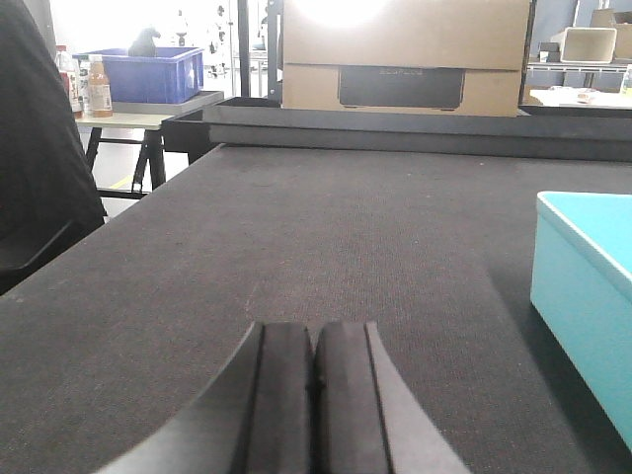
1. Between the surface at [201, 223] and the dark blue crate at [149, 74], what's the distance?
Approx. 0.959m
2. Camera distance of the surface at [245, 230]?
Approx. 0.594m
